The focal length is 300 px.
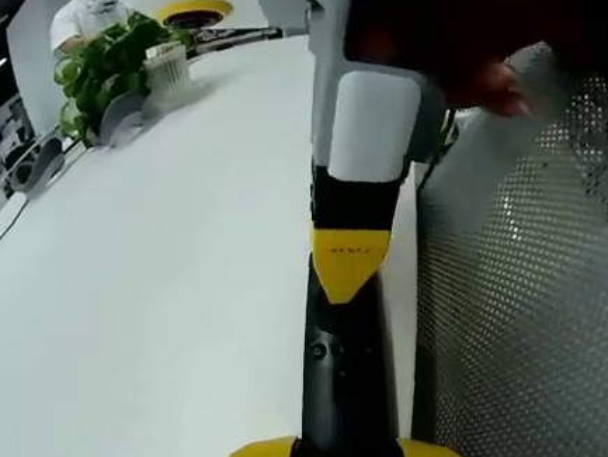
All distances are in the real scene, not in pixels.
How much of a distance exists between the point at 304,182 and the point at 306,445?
0.633 feet

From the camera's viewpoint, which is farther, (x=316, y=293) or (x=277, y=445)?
(x=316, y=293)

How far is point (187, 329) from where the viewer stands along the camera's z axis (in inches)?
6.23

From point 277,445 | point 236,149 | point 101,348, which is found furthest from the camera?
point 236,149

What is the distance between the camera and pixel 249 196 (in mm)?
241

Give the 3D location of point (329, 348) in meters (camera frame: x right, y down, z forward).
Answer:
(0.011, 0.054, 0.126)

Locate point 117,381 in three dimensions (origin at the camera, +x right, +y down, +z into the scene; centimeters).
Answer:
(-12.1, 8.4, 13.9)

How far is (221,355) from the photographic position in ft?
0.471

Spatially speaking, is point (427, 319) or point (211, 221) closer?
point (427, 319)

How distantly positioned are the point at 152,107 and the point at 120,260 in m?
0.435

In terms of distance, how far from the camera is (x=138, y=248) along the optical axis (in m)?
0.221

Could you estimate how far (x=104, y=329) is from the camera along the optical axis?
16.8 centimetres

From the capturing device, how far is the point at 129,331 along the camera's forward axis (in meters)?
0.164

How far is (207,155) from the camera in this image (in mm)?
314

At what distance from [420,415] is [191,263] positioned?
17.0 cm

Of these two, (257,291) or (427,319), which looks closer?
(427,319)

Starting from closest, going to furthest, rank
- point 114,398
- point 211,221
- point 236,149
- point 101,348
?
point 114,398 → point 101,348 → point 211,221 → point 236,149

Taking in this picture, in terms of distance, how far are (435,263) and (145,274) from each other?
200mm

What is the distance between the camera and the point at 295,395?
0.403 ft

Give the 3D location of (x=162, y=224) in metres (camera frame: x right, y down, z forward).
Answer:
(-0.123, -0.009, 0.238)

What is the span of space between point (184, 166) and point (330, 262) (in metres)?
0.266

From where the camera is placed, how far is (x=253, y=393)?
0.126 metres

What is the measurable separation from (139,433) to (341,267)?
0.464ft
